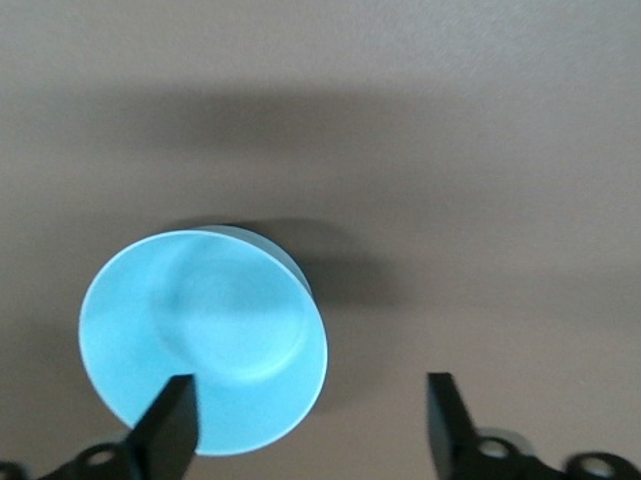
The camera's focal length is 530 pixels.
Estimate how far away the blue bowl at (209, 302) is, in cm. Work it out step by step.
Physical size ≈ 11.8 cm
Edges: (87, 372), (319, 314)
Size in the image = √((319 - 87)² + (372 - 314)²) = 239 px
Depth = focal length · physical size / size in the image = 530 · 11.8 / 239 = 26.2 cm
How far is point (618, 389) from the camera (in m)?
0.294
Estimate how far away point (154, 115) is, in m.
0.271
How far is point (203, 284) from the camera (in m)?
0.288
